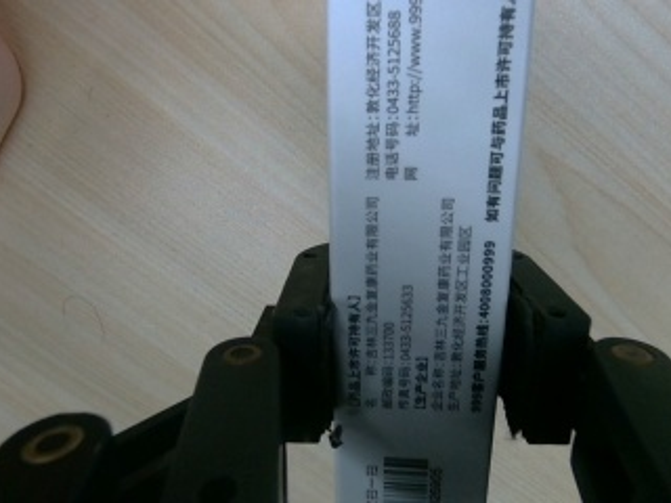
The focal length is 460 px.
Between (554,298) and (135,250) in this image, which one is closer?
(554,298)

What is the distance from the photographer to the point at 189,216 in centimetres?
17.3

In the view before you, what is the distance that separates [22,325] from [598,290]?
0.228m

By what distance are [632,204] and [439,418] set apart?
11.9cm

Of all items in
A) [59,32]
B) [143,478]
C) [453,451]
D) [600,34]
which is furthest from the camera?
[59,32]

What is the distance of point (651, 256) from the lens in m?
0.157

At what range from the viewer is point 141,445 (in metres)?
0.065

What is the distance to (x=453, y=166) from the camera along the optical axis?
71 mm

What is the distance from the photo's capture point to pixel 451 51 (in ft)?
0.218

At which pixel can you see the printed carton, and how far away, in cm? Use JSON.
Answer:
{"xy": [418, 126], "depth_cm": 7.0}

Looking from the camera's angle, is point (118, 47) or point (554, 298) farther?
point (118, 47)

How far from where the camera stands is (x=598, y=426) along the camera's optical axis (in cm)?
6.2

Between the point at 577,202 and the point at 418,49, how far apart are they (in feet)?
0.377

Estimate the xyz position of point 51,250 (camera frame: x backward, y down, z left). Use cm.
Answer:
(-18.3, 0.0, 10.9)

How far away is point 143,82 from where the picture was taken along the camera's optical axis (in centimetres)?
16.1

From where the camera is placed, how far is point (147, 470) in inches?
2.50

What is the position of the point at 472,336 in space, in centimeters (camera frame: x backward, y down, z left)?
(-7.8, 1.5, -2.4)

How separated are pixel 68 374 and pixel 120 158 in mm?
96
